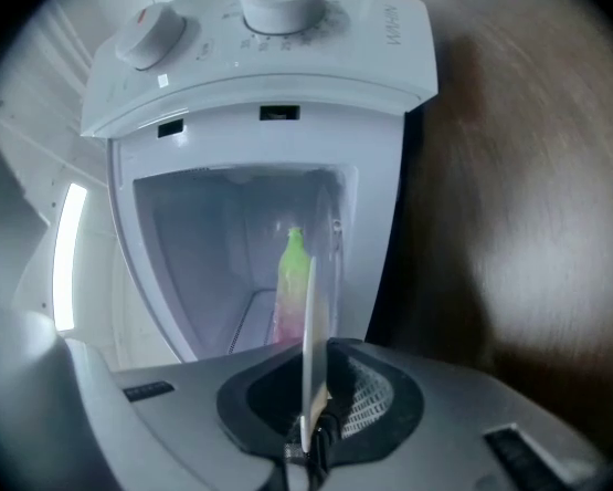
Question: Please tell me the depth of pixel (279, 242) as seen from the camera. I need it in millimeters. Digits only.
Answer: 395

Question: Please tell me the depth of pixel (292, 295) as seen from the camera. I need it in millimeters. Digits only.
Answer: 121

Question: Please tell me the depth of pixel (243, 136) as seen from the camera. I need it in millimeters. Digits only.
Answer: 93

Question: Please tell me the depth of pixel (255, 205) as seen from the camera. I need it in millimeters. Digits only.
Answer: 354

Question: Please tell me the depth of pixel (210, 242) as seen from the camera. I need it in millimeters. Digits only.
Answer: 241

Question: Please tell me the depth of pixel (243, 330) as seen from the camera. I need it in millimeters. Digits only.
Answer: 302

